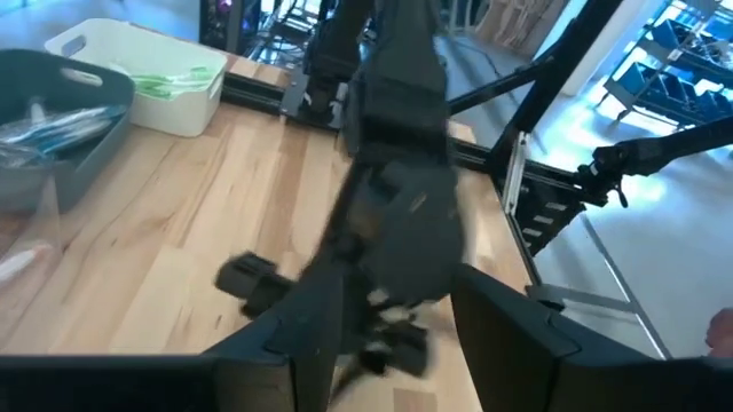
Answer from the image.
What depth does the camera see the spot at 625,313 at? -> About 1885 mm.
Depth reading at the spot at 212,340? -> About 349 mm.
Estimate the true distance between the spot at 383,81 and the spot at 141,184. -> About 355 mm.
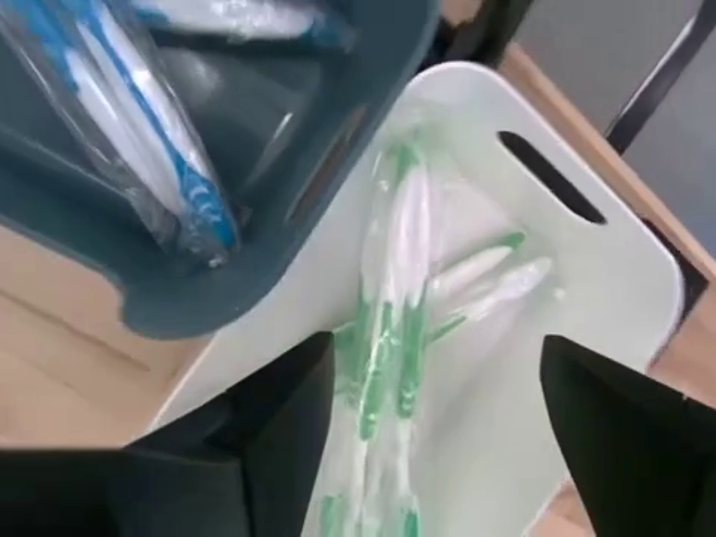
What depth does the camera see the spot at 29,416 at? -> About 208 mm.
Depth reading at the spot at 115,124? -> About 165 mm.
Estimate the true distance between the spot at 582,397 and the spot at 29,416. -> About 219 mm.
